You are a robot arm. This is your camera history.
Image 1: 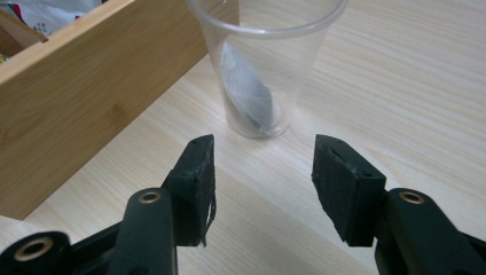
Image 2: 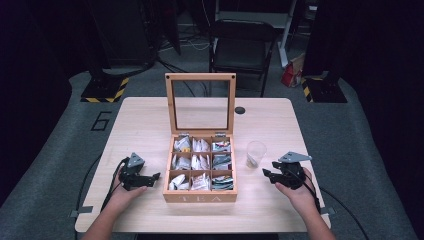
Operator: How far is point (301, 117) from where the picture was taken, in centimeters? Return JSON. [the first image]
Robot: {"answer_cm": 18.7}
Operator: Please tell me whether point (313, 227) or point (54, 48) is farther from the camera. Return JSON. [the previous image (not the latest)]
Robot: {"answer": "point (313, 227)"}
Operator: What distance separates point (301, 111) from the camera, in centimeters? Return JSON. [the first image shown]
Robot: {"answer_cm": 19.0}
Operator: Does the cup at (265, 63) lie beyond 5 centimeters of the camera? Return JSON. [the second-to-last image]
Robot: {"answer": true}
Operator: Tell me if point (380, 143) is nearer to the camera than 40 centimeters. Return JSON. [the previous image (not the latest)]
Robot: {"answer": true}
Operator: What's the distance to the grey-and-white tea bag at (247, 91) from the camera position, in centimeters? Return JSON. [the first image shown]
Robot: {"answer_cm": 13.4}
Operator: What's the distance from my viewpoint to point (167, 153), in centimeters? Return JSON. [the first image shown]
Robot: {"answer_cm": 17.3}
